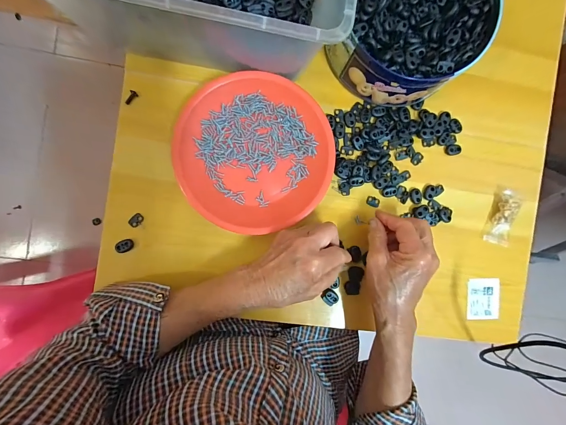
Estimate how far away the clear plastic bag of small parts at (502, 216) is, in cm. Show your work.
Edges: (510, 189), (495, 244)
Actual size ≈ 8.2 cm
Size in the image = sqrt((510 - 495)^2 + (244 - 189)^2) = 57 px
Focal length ≈ 280 px
Distance from the camera = focal length * actual size / size in the image = 280 * 8.2 / 57 = 40.3 cm
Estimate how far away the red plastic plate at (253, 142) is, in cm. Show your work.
Edges: (171, 153), (335, 153)
Actual size ≈ 20.9 cm
Size in the image = 335 - 171 = 164 px
Distance from the camera = focal length * actual size / size in the image = 280 * 20.9 / 164 = 35.7 cm
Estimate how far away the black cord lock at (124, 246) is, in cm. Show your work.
Edges: (115, 250), (134, 242)
Actual size ≈ 2.6 cm
Size in the image = sqrt((134 - 115)^2 + (250 - 242)^2) = 21 px
Distance from the camera = focal length * actual size / size in the image = 280 * 2.6 / 21 = 34.7 cm
